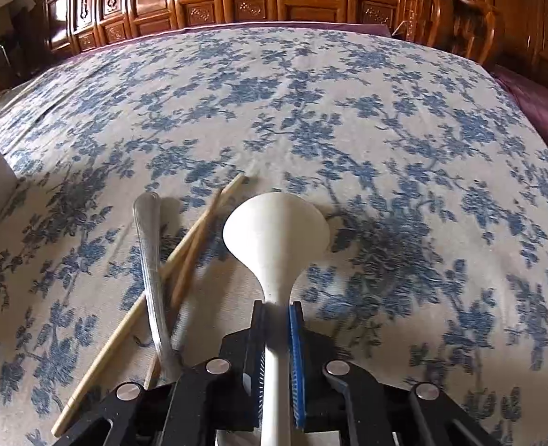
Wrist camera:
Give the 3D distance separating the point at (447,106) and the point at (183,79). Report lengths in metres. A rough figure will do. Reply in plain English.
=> About 0.30 m apart.
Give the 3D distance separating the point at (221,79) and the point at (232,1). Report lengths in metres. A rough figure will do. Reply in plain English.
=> About 0.96 m apart.
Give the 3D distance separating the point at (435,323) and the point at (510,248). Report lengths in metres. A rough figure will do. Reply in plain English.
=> About 0.09 m apart.
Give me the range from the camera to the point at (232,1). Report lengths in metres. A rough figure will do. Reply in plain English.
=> 0.91 m.
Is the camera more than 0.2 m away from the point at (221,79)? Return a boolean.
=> true
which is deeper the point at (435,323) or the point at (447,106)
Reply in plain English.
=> The point at (447,106).
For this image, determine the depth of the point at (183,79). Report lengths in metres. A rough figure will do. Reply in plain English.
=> Its depth is about 0.31 m.
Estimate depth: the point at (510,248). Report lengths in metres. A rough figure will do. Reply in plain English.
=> 0.14 m or so.
